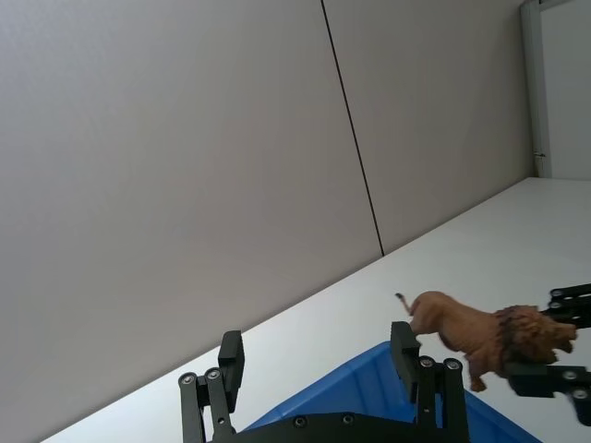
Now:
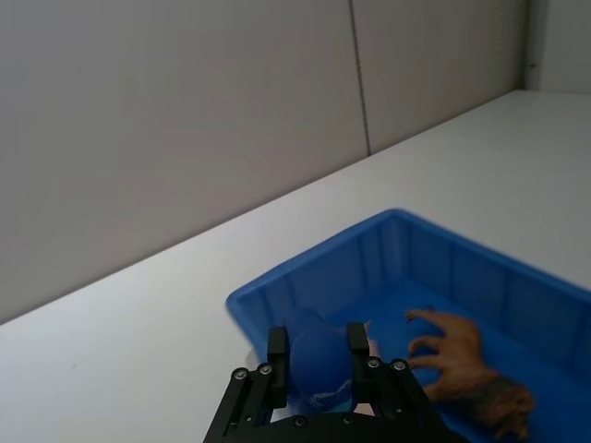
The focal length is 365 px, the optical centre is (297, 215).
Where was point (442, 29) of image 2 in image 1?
[444, 133]
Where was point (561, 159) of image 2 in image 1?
[573, 262]
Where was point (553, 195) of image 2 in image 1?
hidden
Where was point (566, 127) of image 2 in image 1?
[578, 223]
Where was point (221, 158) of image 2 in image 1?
[238, 272]
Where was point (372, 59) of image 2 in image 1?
[377, 168]
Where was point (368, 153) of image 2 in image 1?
[382, 252]
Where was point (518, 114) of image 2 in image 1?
[530, 207]
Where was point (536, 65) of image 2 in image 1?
[544, 155]
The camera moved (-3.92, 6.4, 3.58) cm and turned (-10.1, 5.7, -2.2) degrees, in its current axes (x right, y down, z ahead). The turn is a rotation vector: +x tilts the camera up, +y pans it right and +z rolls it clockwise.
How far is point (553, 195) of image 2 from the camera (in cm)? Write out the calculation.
Match in image 1: hidden, so can't triangulate
Depth by eye ≈ 42.3 cm
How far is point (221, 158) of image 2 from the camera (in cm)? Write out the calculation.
Match in image 1: (238, 272)
Lens distortion: small
With the camera's turn undone = (238, 272) rotated by (10.1, -5.7, 2.2) degrees = (200, 205)
Disparity in y = 205 − 158 = 47 px
Pixels from centre = 205 − 215 = -10 px
Depth = (focal length × move down − pixels from centre × move ahead) / disparity = (365 × 6.4 − (-10) × 3.58) / 47 = (2336 − (-35.8)) / 47 = 2371.8 / 47 = 50.5 cm
